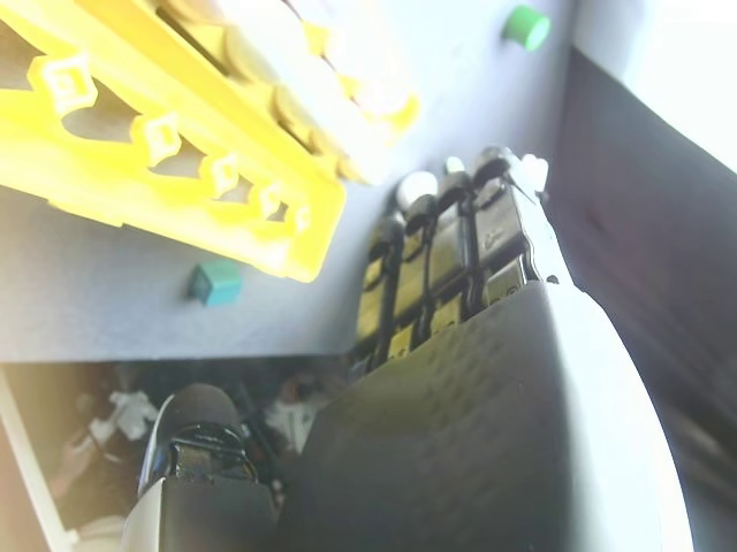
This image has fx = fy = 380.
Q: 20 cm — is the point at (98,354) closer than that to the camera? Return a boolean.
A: False
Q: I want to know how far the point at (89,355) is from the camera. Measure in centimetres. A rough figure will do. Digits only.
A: 31
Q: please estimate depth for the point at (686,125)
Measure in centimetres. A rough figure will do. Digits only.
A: 40
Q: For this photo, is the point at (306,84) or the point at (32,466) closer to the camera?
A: point at (306,84)
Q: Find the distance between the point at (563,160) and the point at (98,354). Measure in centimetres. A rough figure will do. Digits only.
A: 72
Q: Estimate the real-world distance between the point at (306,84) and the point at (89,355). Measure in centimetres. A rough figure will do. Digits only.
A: 28
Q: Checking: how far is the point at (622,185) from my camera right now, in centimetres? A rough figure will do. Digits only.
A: 62
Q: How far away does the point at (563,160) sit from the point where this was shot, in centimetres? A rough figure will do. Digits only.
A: 68
